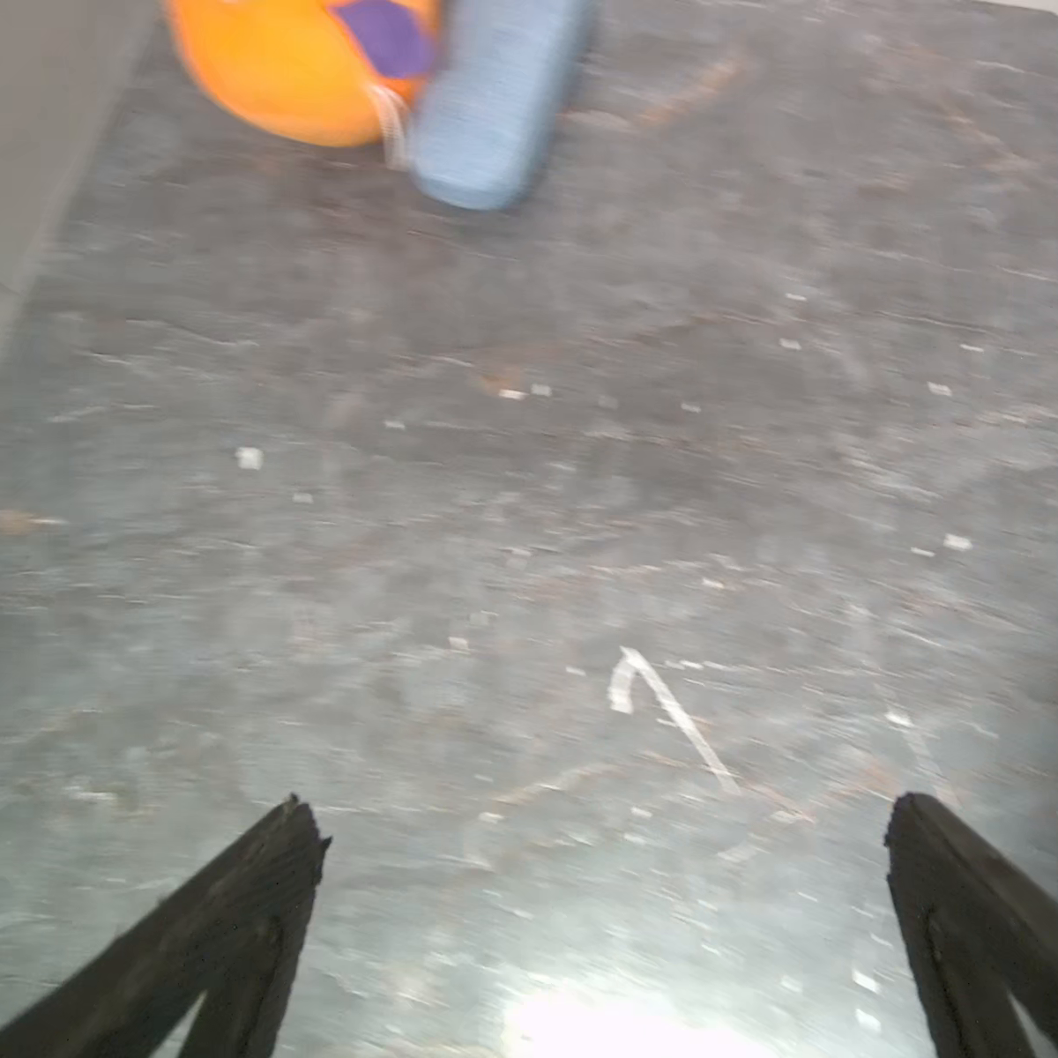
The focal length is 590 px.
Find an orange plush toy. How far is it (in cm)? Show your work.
Pixel: (314, 68)
Edge pixels: (191, 73), (428, 73)
Size in pixels = 428 - 191 = 237 px
True size: about 10.1 cm
Distance = focal length * true size / size in pixels = 590 * 10.1 / 237 = 25.1 cm
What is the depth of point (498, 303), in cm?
30.2
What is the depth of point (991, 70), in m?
0.326
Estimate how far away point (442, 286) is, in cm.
30.6
